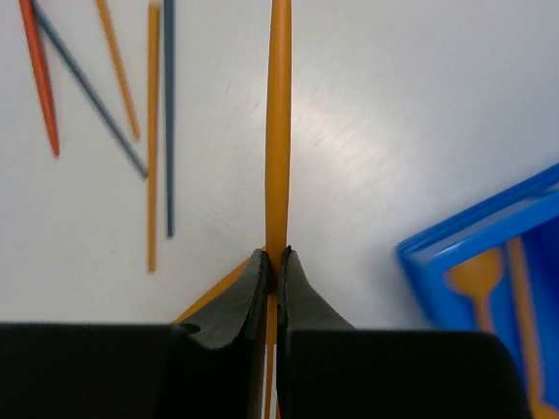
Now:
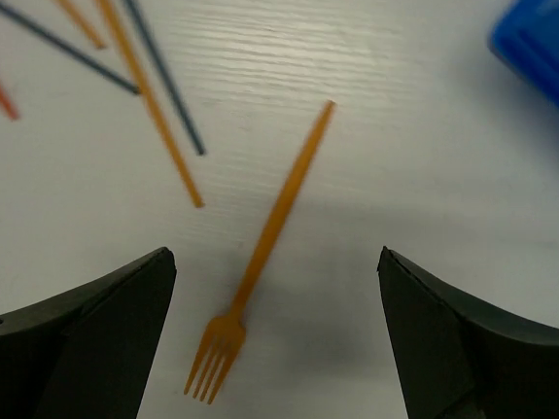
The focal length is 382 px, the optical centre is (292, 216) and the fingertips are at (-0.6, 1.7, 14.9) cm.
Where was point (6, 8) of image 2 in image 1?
[81, 77]
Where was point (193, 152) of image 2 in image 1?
[164, 235]
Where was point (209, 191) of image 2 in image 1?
[162, 263]
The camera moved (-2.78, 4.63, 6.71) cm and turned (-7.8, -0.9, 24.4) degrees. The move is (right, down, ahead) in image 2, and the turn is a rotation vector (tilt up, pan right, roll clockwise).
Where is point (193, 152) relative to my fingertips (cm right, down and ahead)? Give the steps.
In image 1: (164, 235)
Lens distortion: small
Corrected for the turn = (164, 235) rotated by (7.8, 0.9, -24.4) degrees = (180, 234)
Shift in y = 234 - 152 = 82 px
Pixels from centre = 234 - 216 = 18 px
Depth = (focal length * move down - pixels from centre * move ahead) / shift = (382 * 4.63 - 18 * 6.71) / 82 = (1768.66 - 120.78) / 82 = 1647.88 / 82 = 20.1 cm
Right of the camera = (x - centre x) * depth / focal length = (193 - 292) * 20.1 / 382 = -5.2 cm
Down from the camera = (y - centre y) * depth / focal length = (152 - 216) * 20.1 / 382 = -3.4 cm
From the fingertips = (right, down, depth) - fingertips = (-5.2, -3.4, 20.1) - (-0.6, 1.7, 14.9) = (-4.6, -5.1, 5.2) cm
Is that point where the fingertips would close? no
